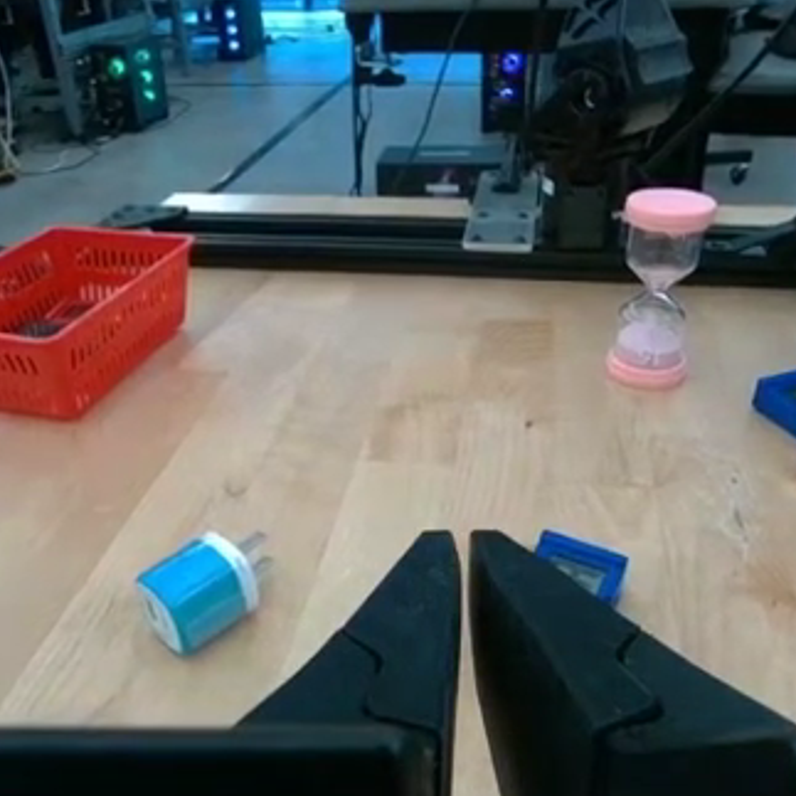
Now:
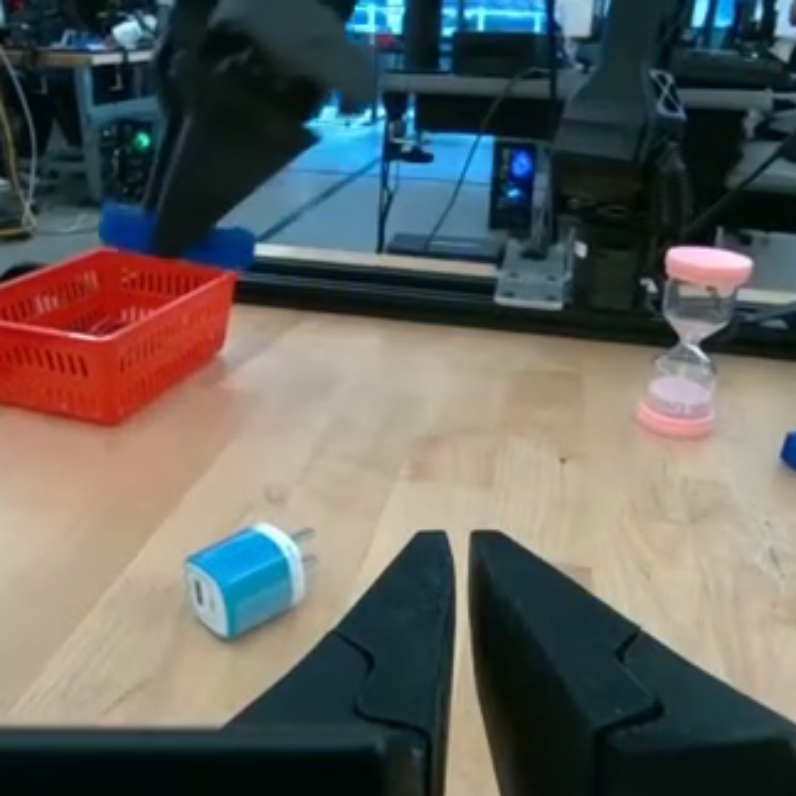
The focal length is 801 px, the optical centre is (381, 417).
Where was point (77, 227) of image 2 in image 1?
[60, 165]
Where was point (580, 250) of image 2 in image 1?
[548, 187]
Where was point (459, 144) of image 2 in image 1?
[431, 58]
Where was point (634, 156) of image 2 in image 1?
[603, 85]
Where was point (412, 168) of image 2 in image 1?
[385, 90]
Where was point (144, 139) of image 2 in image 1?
[118, 65]
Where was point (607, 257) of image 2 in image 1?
[575, 194]
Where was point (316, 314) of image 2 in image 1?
[281, 273]
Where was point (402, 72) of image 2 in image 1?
out of view
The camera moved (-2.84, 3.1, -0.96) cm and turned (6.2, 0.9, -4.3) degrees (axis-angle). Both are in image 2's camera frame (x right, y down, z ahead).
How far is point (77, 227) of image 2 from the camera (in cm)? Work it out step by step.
Same point in image 1: (60, 165)
Lens distortion: small
Corrected for the turn = (60, 165) rotated by (-6.2, -0.9, 4.3) degrees = (71, 233)
Parallax in x = 71 - 77 = -6 px, too small to triangulate
Depth by eye ≈ 392.6 cm
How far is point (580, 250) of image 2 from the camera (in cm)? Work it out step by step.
Same point in image 1: (548, 187)
Lens distortion: small
Corrected for the turn = (548, 187) rotated by (-6.2, -0.9, 4.3) degrees = (544, 291)
Parallax in y = 291 - 250 = 41 px
Pixels from centre = 291 - 417 = -126 px
Depth = (focal length * move down - pixels from centre * move ahead) / parallax = (801 * 3.1 - (-126) * (-0.96)) / 41 = (2483.1 - 120.96) / 41 = 2362.14 / 41 = 57.6 cm
